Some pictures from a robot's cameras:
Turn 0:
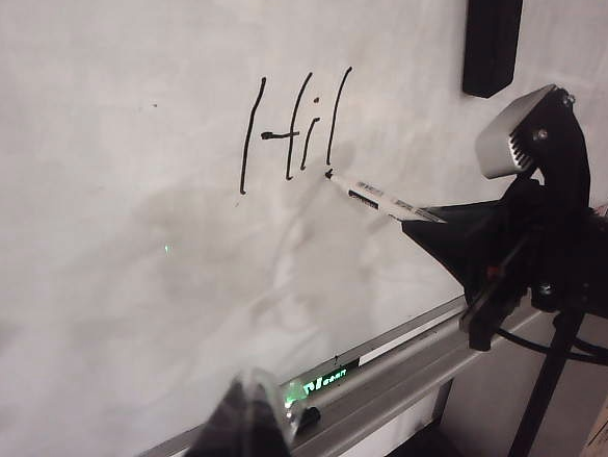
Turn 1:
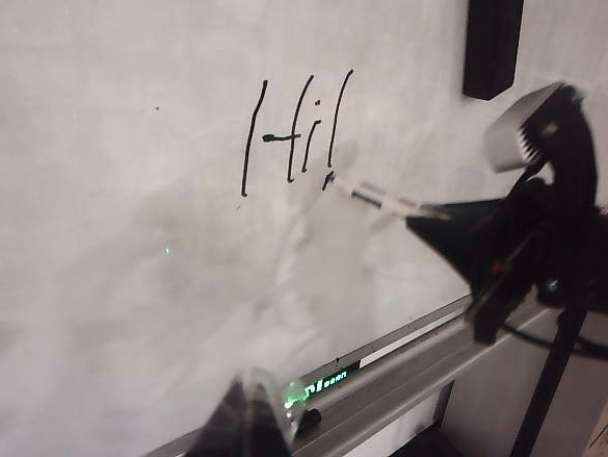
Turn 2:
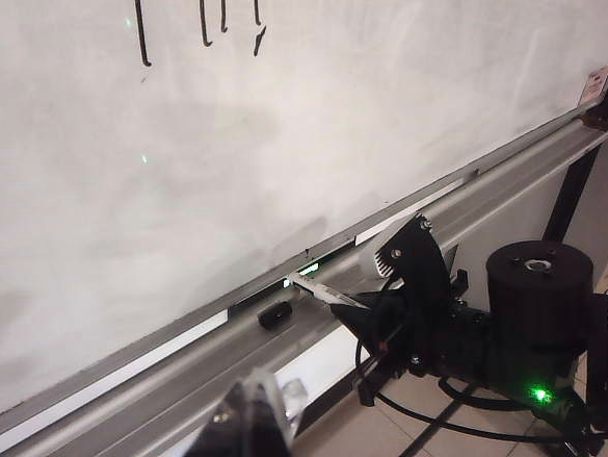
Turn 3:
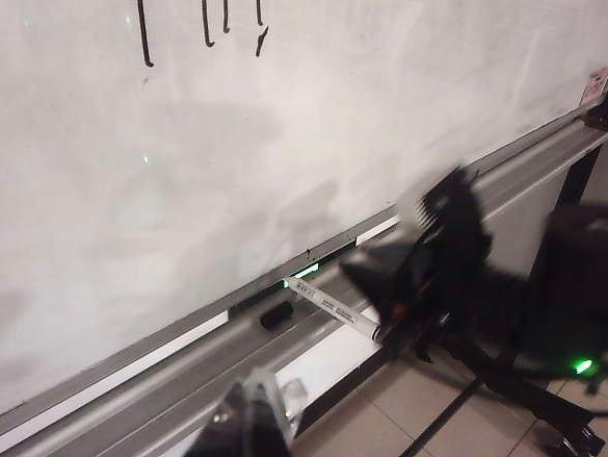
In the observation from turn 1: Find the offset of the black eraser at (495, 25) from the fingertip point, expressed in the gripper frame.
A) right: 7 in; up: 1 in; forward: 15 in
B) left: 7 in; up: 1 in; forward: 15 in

A) right: 7 in; up: 1 in; forward: 15 in

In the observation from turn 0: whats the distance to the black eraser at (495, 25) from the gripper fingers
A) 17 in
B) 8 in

A) 17 in

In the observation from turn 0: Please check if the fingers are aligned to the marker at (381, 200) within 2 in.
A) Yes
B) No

B) No

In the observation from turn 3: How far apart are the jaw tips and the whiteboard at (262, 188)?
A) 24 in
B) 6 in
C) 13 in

C) 13 in

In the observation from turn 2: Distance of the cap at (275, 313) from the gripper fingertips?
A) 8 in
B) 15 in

B) 15 in

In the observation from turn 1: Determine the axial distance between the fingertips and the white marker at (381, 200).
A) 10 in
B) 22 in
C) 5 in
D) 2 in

A) 10 in

